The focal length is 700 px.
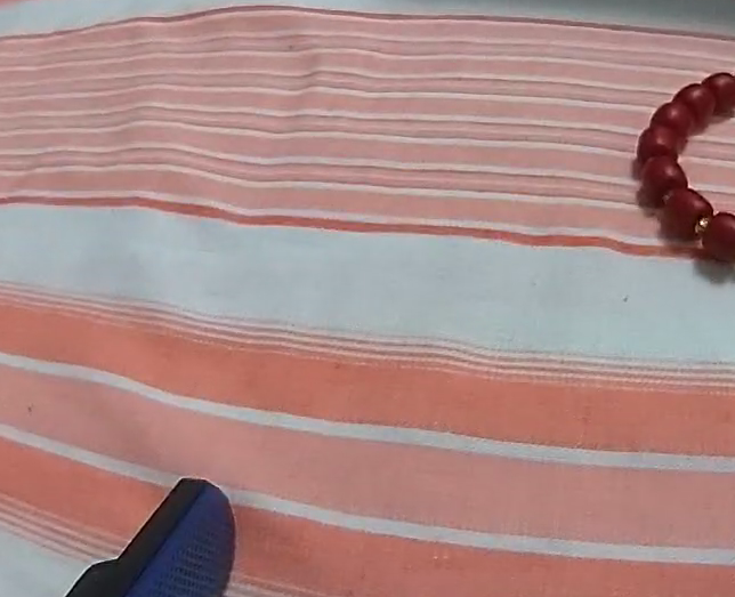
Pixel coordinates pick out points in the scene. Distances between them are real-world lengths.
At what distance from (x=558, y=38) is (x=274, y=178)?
0.09m

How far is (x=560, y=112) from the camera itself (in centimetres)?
16.3

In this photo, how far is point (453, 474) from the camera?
11.7cm

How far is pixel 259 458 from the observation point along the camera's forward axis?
0.412 ft

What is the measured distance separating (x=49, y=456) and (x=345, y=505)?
0.07m

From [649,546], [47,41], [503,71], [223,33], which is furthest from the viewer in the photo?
[47,41]

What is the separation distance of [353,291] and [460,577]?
0.200 ft

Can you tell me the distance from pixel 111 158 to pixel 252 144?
43 mm

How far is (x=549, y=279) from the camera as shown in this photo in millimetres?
136

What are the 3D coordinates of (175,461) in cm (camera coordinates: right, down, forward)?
(-3.7, 3.0, 12.8)

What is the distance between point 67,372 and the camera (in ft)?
0.48

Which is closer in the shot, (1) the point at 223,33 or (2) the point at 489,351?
(2) the point at 489,351

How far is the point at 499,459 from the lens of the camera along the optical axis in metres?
0.12

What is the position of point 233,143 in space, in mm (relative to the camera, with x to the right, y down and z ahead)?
(-36, -39, 178)

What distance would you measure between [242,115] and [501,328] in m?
0.10

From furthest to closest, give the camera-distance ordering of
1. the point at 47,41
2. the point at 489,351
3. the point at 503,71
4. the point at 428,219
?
the point at 47,41
the point at 503,71
the point at 428,219
the point at 489,351

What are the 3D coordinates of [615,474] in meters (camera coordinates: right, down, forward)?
(0.041, 0.030, 0.110)

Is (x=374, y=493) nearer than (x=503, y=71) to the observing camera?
Yes

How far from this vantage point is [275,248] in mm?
154

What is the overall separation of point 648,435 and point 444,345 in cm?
4.1

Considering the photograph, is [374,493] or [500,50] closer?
[374,493]

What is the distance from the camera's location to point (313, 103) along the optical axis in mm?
180

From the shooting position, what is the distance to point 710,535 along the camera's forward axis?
100 mm
